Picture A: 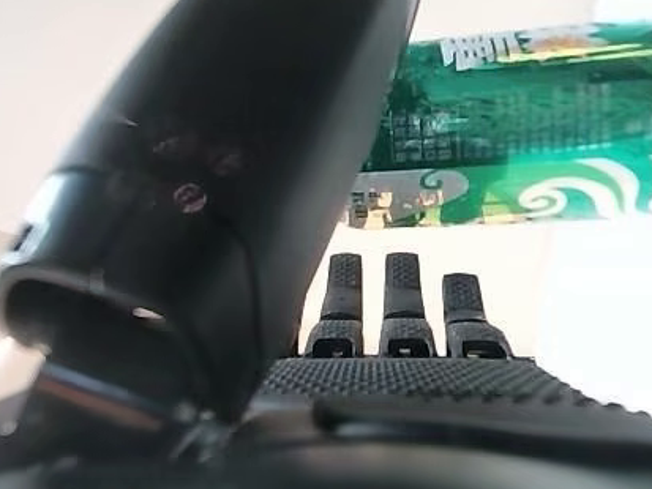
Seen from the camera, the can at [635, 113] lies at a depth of 0.13 m.
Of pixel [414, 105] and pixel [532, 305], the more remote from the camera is pixel [532, 305].
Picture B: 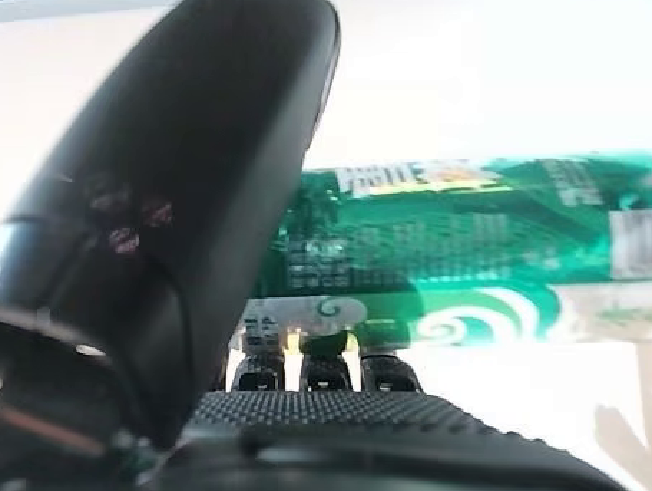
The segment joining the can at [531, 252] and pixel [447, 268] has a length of 0.02 m.
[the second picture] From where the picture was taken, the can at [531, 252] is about 0.12 m away.
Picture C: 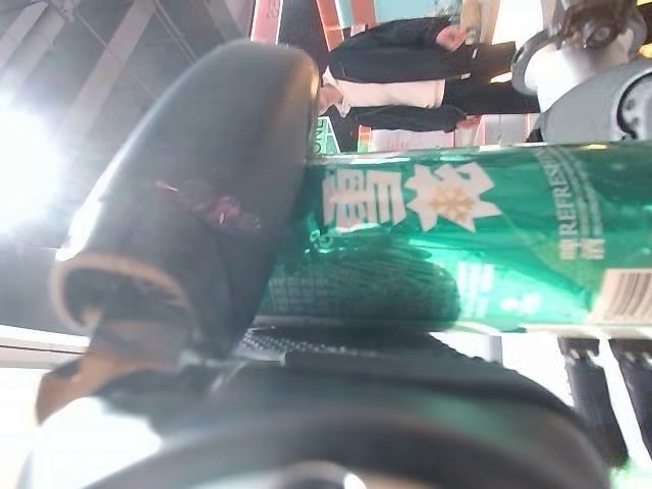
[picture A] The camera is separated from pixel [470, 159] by 0.13 m.
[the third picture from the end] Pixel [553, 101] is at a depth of 0.13 m.
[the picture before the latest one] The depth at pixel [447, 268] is 0.12 m.
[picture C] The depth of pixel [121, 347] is 0.05 m.
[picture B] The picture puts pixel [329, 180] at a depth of 0.12 m.
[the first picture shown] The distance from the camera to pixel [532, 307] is 0.54 m.
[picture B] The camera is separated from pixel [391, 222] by 0.12 m.
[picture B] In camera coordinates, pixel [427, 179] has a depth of 0.13 m.
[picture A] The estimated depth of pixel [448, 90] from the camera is 0.13 m.
